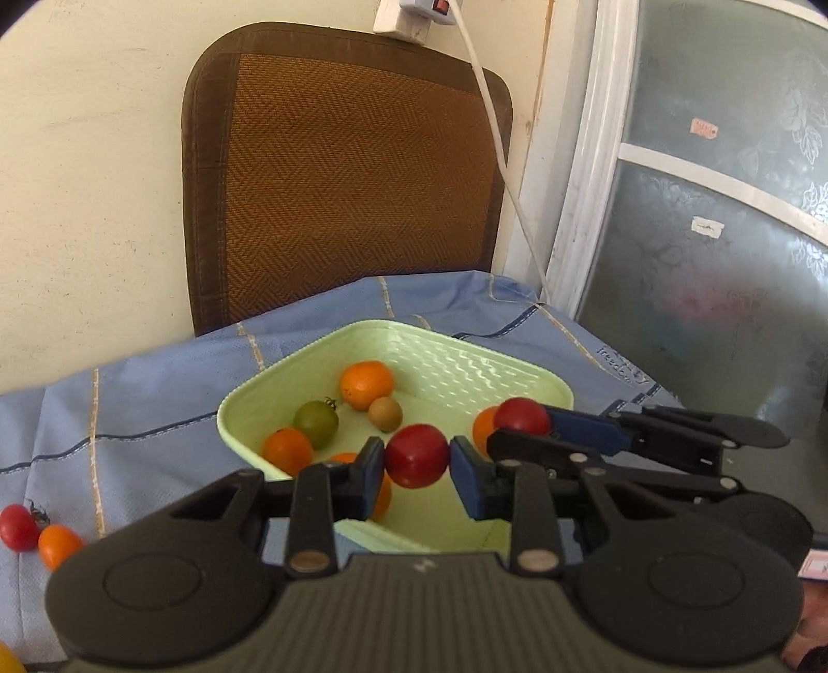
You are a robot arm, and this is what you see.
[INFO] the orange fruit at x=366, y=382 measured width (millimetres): 39
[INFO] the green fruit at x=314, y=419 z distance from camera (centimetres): 23
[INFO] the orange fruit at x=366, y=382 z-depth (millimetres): 268
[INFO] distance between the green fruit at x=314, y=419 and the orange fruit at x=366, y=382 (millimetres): 50
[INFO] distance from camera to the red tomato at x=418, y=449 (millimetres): 141
